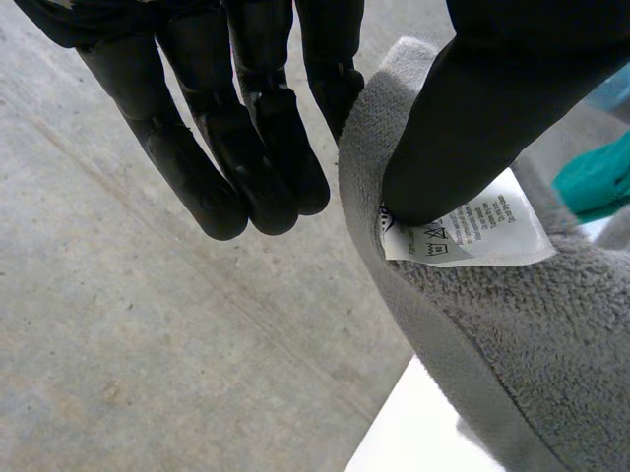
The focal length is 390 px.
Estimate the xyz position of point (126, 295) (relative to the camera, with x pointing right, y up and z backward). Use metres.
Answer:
(-0.335, -0.100, -0.680)

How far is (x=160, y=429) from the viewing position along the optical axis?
0.640 meters

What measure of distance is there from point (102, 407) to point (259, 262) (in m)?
0.361

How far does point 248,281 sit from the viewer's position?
0.758 meters

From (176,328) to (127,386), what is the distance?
0.119 meters

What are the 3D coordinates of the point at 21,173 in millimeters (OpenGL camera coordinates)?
(-522, 117, -678)

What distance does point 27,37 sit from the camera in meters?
0.744

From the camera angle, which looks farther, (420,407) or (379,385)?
(379,385)

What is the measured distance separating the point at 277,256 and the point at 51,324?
405 millimetres

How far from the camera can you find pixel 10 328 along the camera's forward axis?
0.612 meters

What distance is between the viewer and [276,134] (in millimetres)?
137

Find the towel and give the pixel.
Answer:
(513, 344)

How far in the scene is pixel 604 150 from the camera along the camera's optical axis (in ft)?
2.069

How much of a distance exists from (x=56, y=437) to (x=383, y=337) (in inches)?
23.50

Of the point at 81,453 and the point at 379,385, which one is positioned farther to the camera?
the point at 379,385

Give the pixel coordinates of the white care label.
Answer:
(481, 230)

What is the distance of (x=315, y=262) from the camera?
0.817 meters

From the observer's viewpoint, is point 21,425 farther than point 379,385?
No

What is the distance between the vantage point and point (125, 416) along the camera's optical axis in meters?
0.629
